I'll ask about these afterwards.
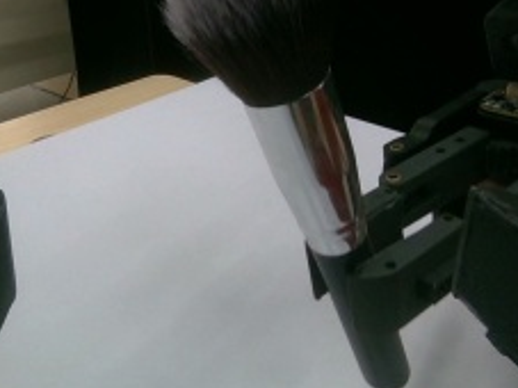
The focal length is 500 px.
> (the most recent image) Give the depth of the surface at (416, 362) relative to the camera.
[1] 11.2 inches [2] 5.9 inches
1
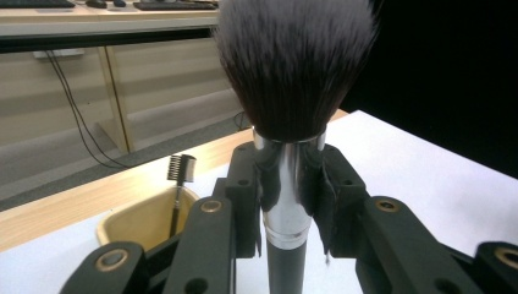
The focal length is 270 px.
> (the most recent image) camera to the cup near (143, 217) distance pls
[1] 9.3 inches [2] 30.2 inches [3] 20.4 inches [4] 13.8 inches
1
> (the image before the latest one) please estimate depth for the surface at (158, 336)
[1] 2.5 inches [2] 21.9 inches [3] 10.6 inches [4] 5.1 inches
3
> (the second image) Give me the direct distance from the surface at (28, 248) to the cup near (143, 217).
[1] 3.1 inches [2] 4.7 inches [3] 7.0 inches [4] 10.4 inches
3
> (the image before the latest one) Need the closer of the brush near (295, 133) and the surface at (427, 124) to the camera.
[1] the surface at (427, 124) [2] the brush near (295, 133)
2
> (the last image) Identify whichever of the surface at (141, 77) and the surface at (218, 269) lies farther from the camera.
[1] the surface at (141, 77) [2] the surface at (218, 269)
1
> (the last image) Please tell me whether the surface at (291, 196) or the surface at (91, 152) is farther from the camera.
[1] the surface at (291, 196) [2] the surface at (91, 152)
2
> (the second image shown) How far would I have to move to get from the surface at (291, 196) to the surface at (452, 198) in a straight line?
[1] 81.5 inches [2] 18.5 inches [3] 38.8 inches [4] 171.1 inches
2
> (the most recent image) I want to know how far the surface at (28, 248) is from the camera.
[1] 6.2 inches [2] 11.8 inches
2
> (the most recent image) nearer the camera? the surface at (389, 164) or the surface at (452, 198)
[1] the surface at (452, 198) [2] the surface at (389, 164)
1
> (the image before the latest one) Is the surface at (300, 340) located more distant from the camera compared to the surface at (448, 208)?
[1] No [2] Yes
2
